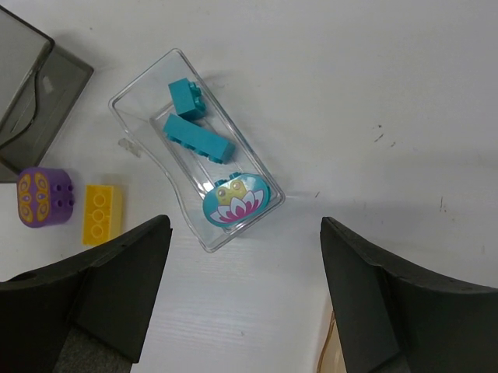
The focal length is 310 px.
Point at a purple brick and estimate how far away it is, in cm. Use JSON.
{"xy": [45, 198], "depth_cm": 30.7}
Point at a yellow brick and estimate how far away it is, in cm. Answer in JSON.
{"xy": [103, 198], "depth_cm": 31.1}
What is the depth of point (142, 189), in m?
0.33
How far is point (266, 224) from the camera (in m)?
0.31
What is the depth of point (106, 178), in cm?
33.2
